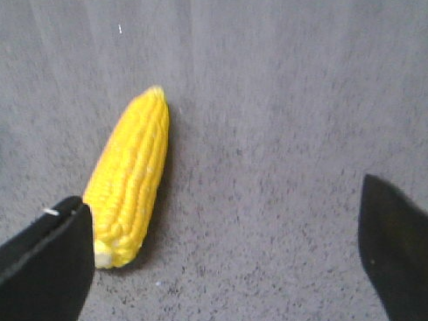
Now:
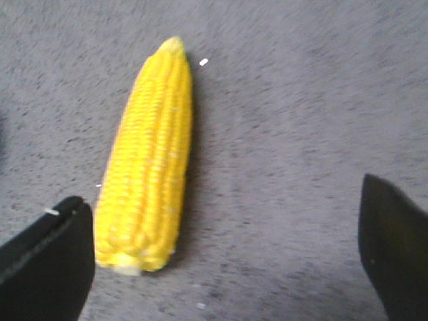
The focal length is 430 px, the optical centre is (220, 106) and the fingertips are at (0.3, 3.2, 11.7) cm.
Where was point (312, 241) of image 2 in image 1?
[263, 251]
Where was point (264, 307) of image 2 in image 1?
[216, 301]
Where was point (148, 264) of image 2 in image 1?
[118, 257]
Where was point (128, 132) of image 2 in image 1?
[112, 149]
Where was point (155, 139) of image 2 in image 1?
[135, 156]
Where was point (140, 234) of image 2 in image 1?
[116, 225]
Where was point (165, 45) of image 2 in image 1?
[150, 90]
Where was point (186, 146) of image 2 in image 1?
[161, 167]
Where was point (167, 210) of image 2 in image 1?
[140, 210]
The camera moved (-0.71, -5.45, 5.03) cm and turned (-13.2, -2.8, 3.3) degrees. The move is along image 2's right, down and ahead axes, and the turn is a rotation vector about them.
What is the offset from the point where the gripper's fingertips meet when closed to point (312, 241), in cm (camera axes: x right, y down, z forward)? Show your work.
Match in image 1: (263, 251)
Lens distortion: small
With the camera's turn undone = (263, 251) rotated by (13.2, 2.8, -3.3) degrees = (287, 144)
Shift in y = 144 − 241 = -97 px
Pixels from centre = 144 − 106 = 38 px
Depth = (focal length × move down − pixels from centre × move ahead) / shift = (430 × (-5.45) − 38 × 5.03) / (-97) = (-2343.5 − 191.14) / (-97) = -2534.64 / (-97) = 26.1 cm
Right of the camera = (x − centre x) × depth / focal length = (312 − 220) × 26.1 / 430 = 5.6 cm
Down from the camera = (y − centre y) × depth / focal length = (241 − 106) × 26.1 / 430 = 8.2 cm
From the fingertips = (right, down, depth) − fingertips = (5.6, 8.2, 26.1) − (0.3, 3.2, 11.7) = (5.3, 5.0, 14.4) cm
Between the fingers? no
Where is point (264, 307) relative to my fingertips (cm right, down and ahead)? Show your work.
Match in image 1: (216, 301)
Lens distortion: small
With the camera's turn undone = (216, 301) rotated by (13.2, 2.8, -3.3) degrees = (244, 191)
Shift in y = 191 − 307 = -116 px
Pixels from centre = 191 − 106 = 85 px
Depth = (focal length × move down − pixels from centre × move ahead) / shift = (430 × (-5.45) − 85 × 5.03) / (-116) = (-2343.5 − 427.55) / (-116) = -2771.05 / (-116) = 23.9 cm
Right of the camera = (x − centre x) × depth / focal length = (264 − 220) × 23.9 / 430 = 2.4 cm
Down from the camera = (y − centre y) × depth / focal length = (307 − 106) × 23.9 / 430 = 11.2 cm
From the fingertips = (right, down, depth) − fingertips = (2.4, 11.2, 23.9) − (0.3, 3.2, 11.7) = (2.1, 8.0, 12.2) cm
Between the fingers? no
